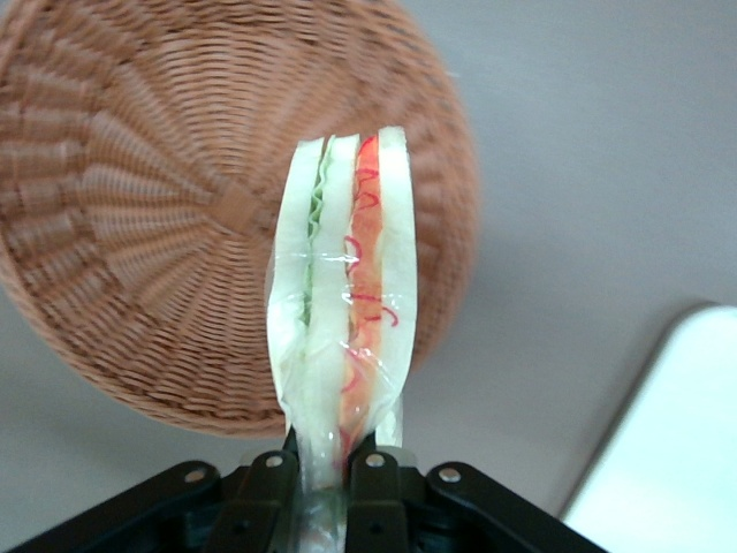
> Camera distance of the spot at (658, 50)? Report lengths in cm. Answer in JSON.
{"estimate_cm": 26.8}
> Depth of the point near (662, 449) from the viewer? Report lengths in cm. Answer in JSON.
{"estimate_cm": 34.7}
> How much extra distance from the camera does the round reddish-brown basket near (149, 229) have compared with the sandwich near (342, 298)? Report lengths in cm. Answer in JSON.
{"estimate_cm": 16.9}
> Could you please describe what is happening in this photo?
A black gripper holds a sandwich in clear wrapping, with pale bread, a ruffled green layer and an orange-red filling. Behind it, a round brown woven basket rests on a plain grey surface. Part of a white object with a rounded corner is visible at the right edge.
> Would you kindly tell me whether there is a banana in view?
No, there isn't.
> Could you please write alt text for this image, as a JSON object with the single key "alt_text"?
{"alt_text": "A black gripper holding a clear-wrapped sandwich over a round brown woven basket on a grey surface"}
